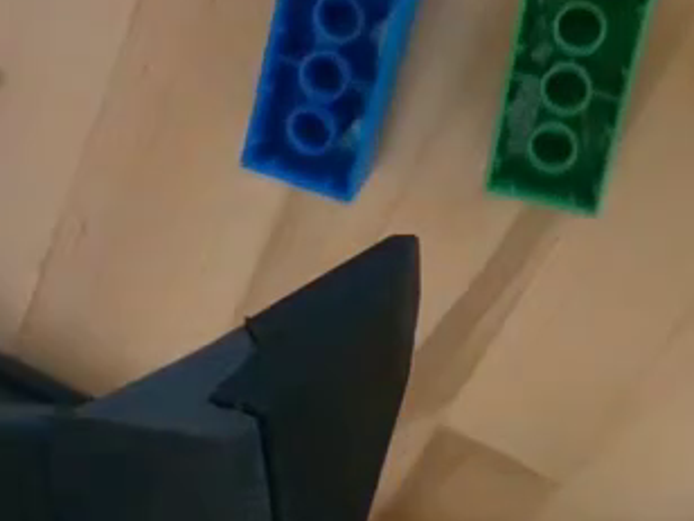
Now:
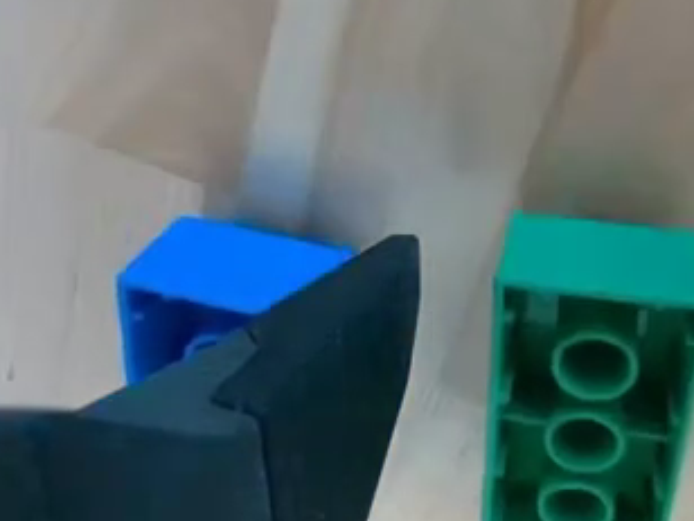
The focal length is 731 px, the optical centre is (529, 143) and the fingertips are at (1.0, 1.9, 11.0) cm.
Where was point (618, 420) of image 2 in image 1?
[589, 75]
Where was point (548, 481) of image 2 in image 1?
[538, 125]
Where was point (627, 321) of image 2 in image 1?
out of view
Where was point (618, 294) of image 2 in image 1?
out of view
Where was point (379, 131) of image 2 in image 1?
out of view
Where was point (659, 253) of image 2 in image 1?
out of view
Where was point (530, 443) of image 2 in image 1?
[529, 99]
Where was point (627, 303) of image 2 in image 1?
out of view
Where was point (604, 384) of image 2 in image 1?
[583, 45]
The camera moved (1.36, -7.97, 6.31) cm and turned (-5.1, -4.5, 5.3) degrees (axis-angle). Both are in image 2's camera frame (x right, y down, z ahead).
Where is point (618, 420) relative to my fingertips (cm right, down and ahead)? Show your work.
In image 1: (589, 75)
Lens distortion: small
Corrected for the turn = (589, 75) rotated by (5.1, 4.5, -5.3) degrees = (639, 0)
Shift in y = 0 − 420 = -420 px
Pixels from centre = 0 − 143 = -143 px
Depth = (focal length × move down − pixels from centre × move ahead) ÷ shift = (731 × (-7.97) − (-143) × 6.31) ÷ (-420) = (-5826.07 − (-902.33)) ÷ (-420) = -4923.74 ÷ (-420) = 11.7 cm
Right of the camera = (x − centre x) × depth ÷ focal length = (618 − 529) × 11.7 ÷ 731 = 1.4 cm
Down from the camera = (y − centre y) × depth ÷ focal length = (420 − 143) × 11.7 ÷ 731 = 4.4 cm
Offset = (right, down, depth) − fingertips = (1.4, 4.4, 11.7) − (1.0, 1.9, 11.0) = (0.4, 2.5, 0.7) cm
Is that point where the fingertips would close? no
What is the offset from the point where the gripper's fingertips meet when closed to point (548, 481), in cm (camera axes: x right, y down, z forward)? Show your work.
In image 1: (538, 125)
Lens distortion: small
Corrected for the turn = (538, 125) rotated by (5.1, 4.5, -5.3) degrees = (591, 56)
Shift in y = 56 − 481 = -425 px
Pixels from centre = 56 − 143 = -87 px
Depth = (focal length × move down − pixels from centre × move ahead) ÷ shift = (731 × (-7.97) − (-87) × 6.31) ÷ (-425) = (-5826.07 − (-548.97)) ÷ (-425) = -5277.1 ÷ (-425) = 12.4 cm
Right of the camera = (x − centre x) × depth ÷ focal length = (548 − 529) × 12.4 ÷ 731 = 0.3 cm
Down from the camera = (y − centre y) × depth ÷ focal length = (481 − 143) × 12.4 ÷ 731 = 5.7 cm
Offset = (right, down, depth) − fingertips = (0.3, 5.7, 12.4) − (1.0, 1.9, 11.0) = (-0.7, 3.8, 1.4) cm
Is that point where the fingertips would close? no
